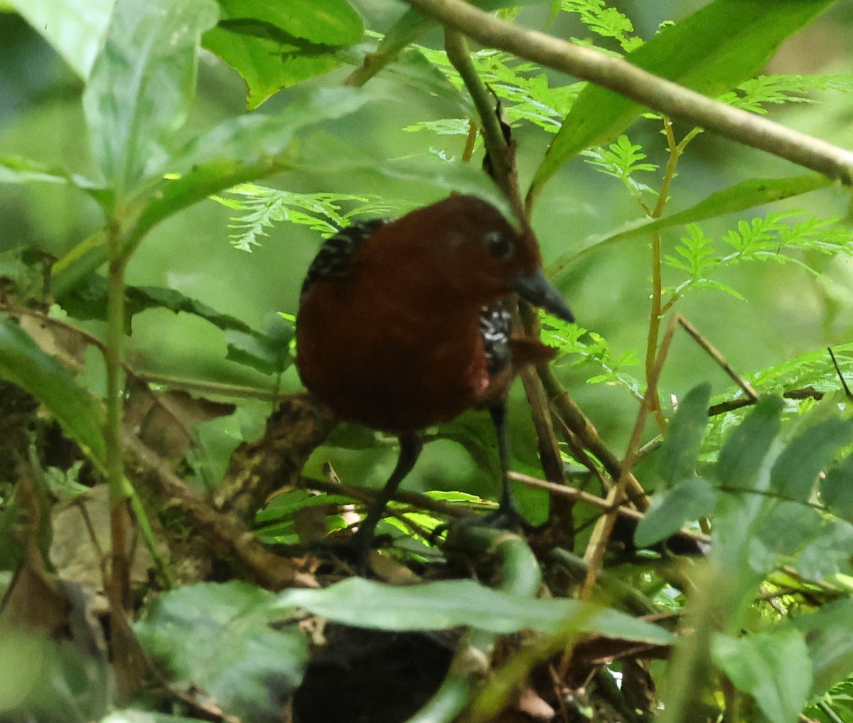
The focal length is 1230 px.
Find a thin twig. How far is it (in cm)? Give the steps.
Location: (626, 470)
Edges: (583, 598), (674, 316)
Size in pixels = √((674 - 583)² + (598 - 316)²) = 296 px
Physical size ≈ 9.3 cm
Depth = focal length × physical size / size in pixels = 1230 × 9.3 / 296 = 38.6 cm
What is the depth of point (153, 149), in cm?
34.0
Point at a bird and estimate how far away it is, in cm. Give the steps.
Location: (421, 328)
Edges: (357, 553), (478, 197)
Size in pixels = √((478 - 357)² + (553 - 197)²) = 376 px
Physical size ≈ 14.5 cm
Depth = focal length × physical size / size in pixels = 1230 × 14.5 / 376 = 47.4 cm
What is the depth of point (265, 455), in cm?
47.0
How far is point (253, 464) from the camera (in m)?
0.466
